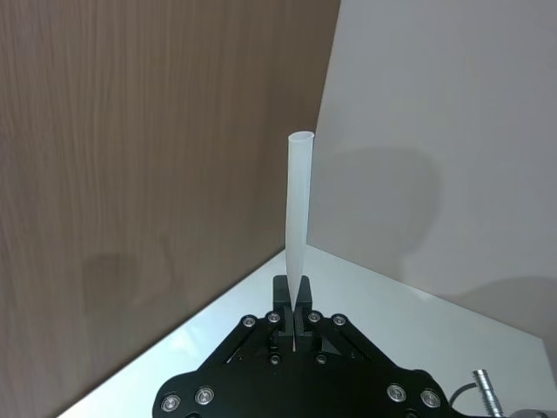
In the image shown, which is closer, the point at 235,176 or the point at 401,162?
the point at 235,176

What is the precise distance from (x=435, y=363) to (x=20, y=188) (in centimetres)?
58.8

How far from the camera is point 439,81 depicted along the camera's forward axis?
0.581 m

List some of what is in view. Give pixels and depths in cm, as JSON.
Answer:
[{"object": "straw", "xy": [298, 210], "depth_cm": 15.2}]

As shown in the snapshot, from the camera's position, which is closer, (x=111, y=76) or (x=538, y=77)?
(x=111, y=76)

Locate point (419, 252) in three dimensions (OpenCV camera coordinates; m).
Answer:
(0.294, 0.087, 0.706)

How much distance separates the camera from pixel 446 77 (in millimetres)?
573

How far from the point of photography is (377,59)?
2.015 ft

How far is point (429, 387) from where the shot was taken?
116 millimetres

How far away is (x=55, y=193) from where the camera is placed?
276 millimetres

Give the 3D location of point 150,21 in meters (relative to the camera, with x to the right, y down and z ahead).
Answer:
(-0.111, -0.166, 0.297)

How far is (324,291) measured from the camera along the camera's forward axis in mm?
663

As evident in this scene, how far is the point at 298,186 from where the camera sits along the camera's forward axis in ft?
0.484

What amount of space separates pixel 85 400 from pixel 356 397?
14.89 inches

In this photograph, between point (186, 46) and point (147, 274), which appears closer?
point (186, 46)

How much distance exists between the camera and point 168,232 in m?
0.417

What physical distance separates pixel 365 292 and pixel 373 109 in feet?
1.180

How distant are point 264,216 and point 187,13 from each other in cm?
37.5
